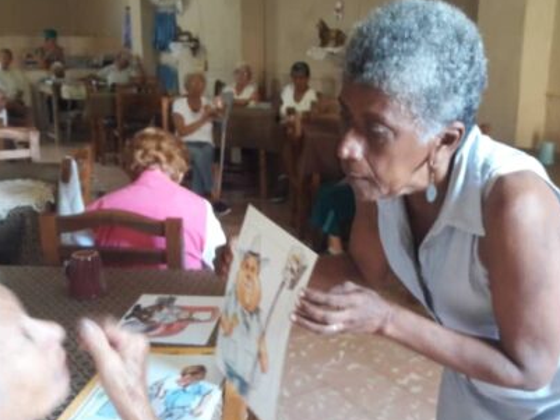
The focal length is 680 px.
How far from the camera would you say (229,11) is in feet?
25.1

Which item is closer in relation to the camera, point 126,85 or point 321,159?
point 321,159

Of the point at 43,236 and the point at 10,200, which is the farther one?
the point at 10,200

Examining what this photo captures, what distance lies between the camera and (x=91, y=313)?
160 cm

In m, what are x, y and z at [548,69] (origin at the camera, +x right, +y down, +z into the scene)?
(1.76, -0.92, 4.34)

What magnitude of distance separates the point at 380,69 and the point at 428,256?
339mm

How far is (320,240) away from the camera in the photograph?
4396 mm

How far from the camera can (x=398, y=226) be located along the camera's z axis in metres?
1.09

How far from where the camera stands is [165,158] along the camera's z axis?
8.42ft

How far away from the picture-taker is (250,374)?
1.02 metres

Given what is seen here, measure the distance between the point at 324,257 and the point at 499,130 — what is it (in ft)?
11.4

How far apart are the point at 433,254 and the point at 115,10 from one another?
1150cm

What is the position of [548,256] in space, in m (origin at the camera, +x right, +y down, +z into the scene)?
(0.33, 0.06, 0.82)

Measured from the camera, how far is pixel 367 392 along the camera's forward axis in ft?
8.76

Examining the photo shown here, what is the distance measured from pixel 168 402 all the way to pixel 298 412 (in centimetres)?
144

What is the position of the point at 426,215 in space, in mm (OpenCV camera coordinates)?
(232, 9, 1060)

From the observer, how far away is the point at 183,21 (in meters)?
8.74

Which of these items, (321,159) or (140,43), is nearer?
(321,159)

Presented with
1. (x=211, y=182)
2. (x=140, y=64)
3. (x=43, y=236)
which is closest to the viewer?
(x=43, y=236)

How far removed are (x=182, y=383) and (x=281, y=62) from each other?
6.32 m

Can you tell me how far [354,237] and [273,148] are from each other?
14.6 feet

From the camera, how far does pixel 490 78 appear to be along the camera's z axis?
439cm

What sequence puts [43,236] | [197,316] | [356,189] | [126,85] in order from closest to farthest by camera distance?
[356,189] → [197,316] → [43,236] → [126,85]
